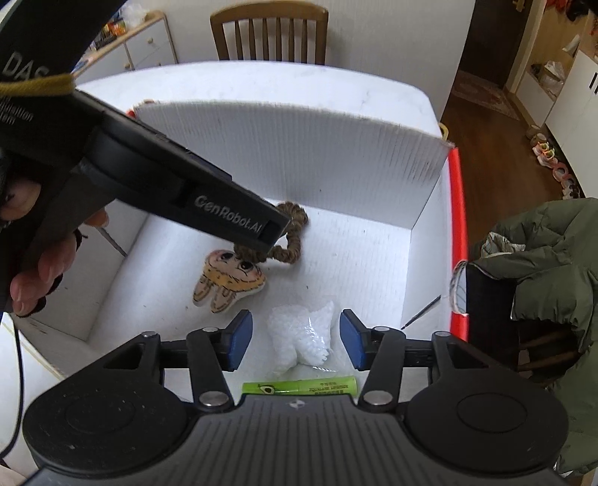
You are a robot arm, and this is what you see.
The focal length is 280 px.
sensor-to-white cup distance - not in this picture
